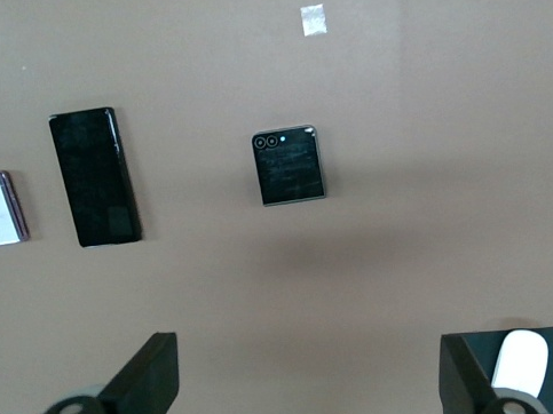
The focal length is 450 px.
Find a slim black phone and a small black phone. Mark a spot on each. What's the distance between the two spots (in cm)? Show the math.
Slim black phone: pixel (86, 135), depth ≈ 49.8 cm
Small black phone: pixel (286, 152), depth ≈ 50.2 cm
Offset across the image ≈ 22.7 cm
Depth offset = 50.2 - 49.8 = 0.4 cm
Total distance = sqrt(offset across the image^2 + depth offset^2) = sqrt(22.7^2 + 0.4^2) = 22.7 cm
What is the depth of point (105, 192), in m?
0.512
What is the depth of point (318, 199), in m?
0.516
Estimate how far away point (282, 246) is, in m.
0.529
